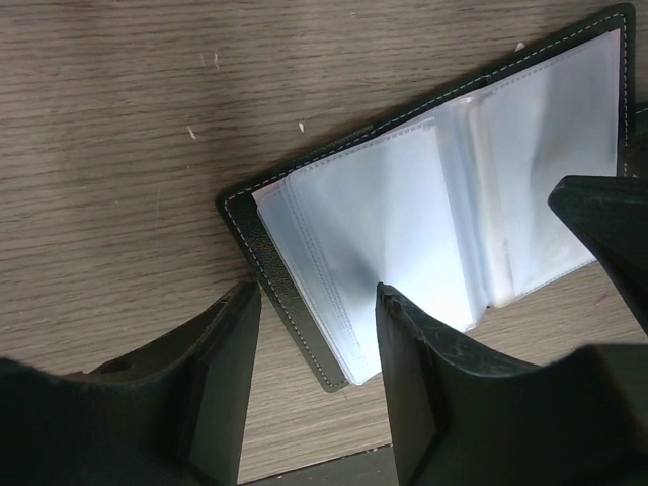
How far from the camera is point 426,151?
13.8 centimetres

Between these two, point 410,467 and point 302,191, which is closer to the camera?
point 410,467

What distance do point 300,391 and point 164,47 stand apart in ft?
0.476

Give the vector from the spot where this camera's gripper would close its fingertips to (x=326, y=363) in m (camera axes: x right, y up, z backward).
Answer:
(0.004, -0.033, -0.022)

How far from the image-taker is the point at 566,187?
0.134 metres

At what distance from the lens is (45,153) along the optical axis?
11.5cm

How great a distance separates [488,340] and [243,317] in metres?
0.136

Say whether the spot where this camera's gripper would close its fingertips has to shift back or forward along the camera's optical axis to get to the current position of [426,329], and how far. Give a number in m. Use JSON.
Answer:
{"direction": "back", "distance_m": 0.054}

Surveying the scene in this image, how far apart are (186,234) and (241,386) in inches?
2.15

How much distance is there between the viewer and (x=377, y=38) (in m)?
0.123

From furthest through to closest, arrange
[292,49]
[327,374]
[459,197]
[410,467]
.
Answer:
[327,374]
[459,197]
[292,49]
[410,467]

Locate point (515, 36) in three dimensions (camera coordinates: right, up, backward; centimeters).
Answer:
(6.5, 7.1, -13.4)

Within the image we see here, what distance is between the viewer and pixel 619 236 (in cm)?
12.4

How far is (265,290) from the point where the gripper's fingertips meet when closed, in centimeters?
1.9

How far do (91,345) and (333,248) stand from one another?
0.316ft

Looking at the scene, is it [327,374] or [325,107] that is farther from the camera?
[327,374]

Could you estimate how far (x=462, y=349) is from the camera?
0.083 m

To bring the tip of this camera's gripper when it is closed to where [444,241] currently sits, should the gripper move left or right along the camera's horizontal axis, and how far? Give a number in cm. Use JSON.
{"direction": "right", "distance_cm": 5.0}

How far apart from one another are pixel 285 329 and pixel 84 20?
0.121 metres

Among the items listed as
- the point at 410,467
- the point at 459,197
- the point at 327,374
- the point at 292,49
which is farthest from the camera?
the point at 327,374

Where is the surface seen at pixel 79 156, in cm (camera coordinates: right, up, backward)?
(-7.3, 2.7, -11.8)

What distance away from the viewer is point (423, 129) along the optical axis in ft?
0.442

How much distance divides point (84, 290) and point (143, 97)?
2.71 inches

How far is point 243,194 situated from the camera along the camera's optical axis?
5.24 inches

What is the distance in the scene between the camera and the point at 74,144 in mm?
116

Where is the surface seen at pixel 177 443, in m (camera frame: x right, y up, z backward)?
(-0.024, -0.032, -0.064)

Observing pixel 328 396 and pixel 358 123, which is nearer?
pixel 358 123
